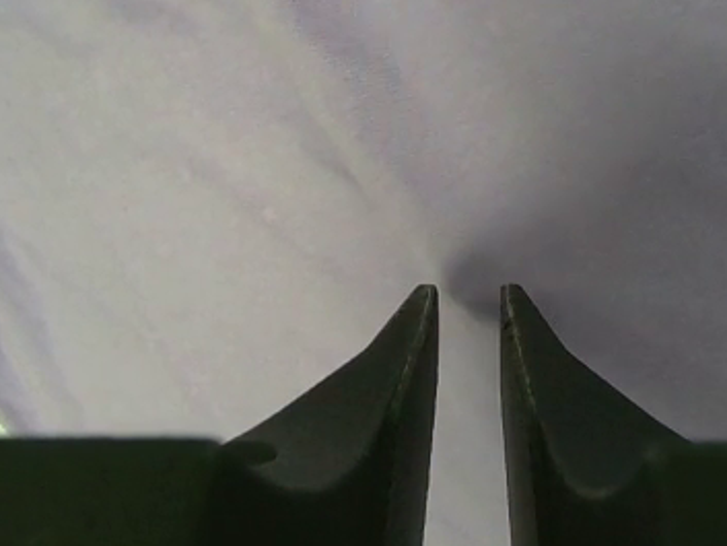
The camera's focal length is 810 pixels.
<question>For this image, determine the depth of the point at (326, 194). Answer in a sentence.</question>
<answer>I'd say 18.1 centimeters.</answer>
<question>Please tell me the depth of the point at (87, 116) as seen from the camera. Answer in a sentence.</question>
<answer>It's roughly 22.7 centimeters from the lens.</answer>
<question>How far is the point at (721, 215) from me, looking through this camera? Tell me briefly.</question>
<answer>12.5 centimeters, roughly.</answer>
